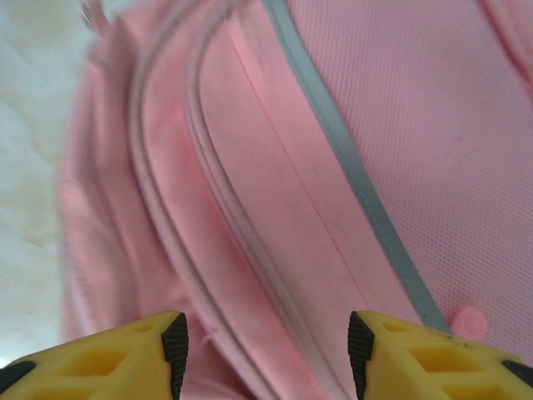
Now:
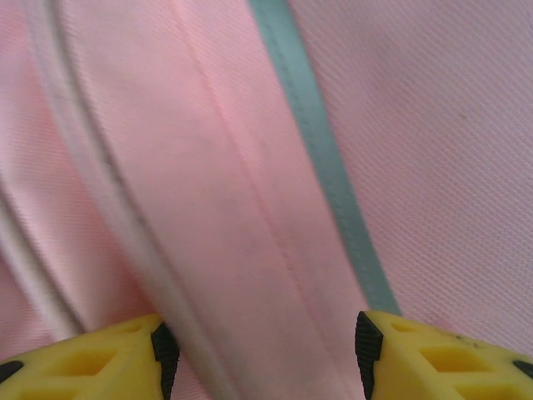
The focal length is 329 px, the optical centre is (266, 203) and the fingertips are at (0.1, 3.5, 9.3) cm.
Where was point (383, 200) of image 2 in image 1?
[403, 202]
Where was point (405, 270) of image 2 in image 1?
[427, 254]
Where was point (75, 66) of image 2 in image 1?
[209, 132]
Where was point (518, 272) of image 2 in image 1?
[524, 254]
